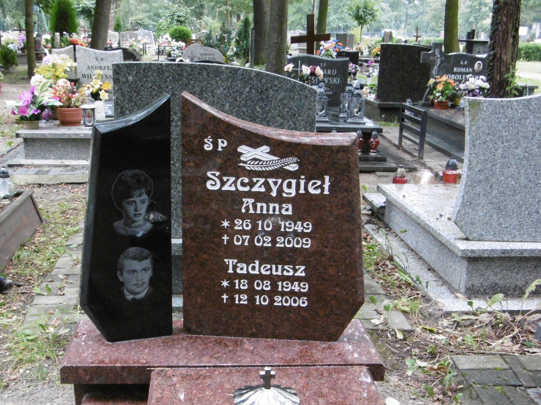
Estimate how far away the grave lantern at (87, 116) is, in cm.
695.0
